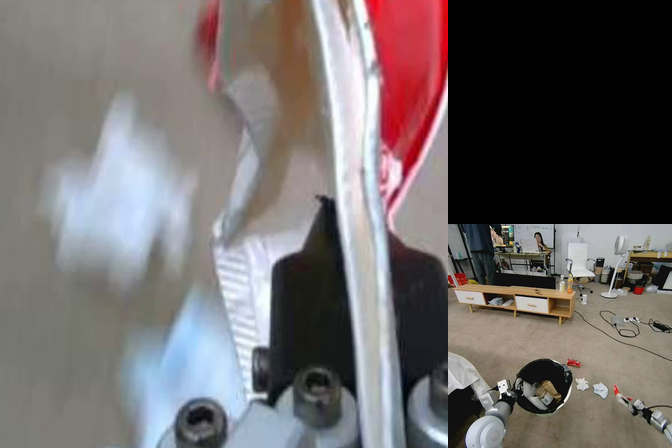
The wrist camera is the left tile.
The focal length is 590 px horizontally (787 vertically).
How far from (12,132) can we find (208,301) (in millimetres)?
177

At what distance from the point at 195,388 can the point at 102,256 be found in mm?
100

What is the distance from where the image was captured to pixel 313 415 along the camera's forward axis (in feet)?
0.310

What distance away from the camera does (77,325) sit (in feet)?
1.271

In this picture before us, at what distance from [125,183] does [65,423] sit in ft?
0.511

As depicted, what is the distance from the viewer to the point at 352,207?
10.9 cm

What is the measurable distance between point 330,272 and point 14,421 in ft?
0.868

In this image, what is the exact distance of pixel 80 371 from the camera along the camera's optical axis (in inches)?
14.53

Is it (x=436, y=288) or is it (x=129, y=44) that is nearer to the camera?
(x=436, y=288)

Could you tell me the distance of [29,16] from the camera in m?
0.550

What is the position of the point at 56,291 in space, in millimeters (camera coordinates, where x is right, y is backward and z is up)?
(-108, -396, -33)

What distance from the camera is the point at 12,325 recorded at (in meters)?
0.370

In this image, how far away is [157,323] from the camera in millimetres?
411

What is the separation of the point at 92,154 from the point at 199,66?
7.12 inches

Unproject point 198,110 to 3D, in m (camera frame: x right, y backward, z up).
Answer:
(-0.024, -0.576, 0.083)

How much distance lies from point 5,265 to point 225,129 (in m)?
0.247

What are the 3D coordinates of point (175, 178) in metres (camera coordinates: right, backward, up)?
(-0.040, -0.505, 0.029)

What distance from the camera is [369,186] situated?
108mm

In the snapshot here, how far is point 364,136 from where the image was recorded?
0.110 meters
